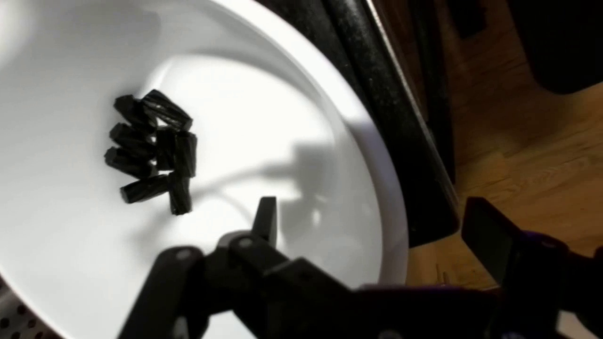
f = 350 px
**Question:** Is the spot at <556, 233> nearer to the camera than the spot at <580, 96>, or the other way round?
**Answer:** The spot at <580, 96>

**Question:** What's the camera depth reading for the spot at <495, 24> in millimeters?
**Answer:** About 1029 mm

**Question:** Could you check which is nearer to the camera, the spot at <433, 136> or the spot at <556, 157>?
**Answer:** The spot at <433, 136>

